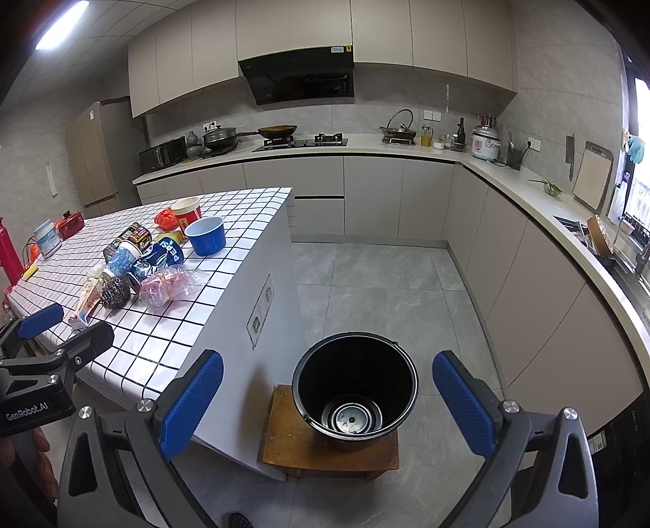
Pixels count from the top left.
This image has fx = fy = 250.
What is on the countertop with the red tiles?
The tiled countertop has white tiles, not red ones, and it holds cups, wrappers and other packaging.
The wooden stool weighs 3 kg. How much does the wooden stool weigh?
The wooden stool weighs 3 kg.
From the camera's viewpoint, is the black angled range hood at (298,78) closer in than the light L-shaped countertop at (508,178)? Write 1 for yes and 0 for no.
0
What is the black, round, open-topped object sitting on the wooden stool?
It is a bucket or bin.
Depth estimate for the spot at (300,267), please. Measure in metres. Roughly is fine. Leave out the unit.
1.9
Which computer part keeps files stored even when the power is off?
The hard drive or SSD
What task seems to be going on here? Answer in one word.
Cleaning
